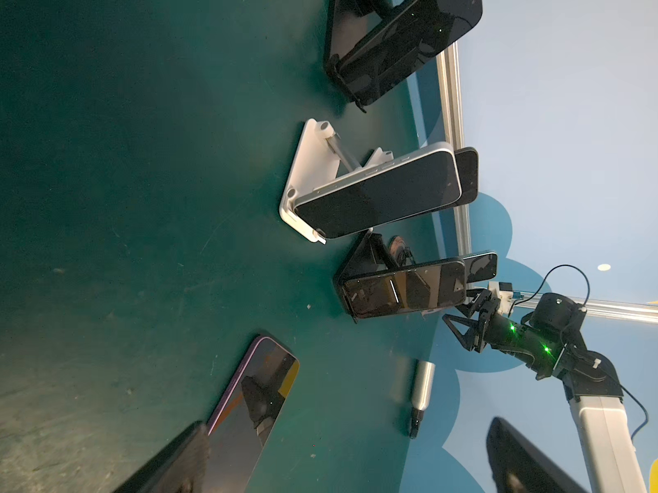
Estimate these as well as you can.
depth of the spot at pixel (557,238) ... 674 mm
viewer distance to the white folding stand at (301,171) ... 284 mm
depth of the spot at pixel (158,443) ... 188 mm
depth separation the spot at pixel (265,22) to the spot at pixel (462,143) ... 294 mm
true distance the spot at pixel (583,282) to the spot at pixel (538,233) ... 233 mm
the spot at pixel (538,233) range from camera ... 684 mm
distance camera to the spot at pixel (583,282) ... 735 mm
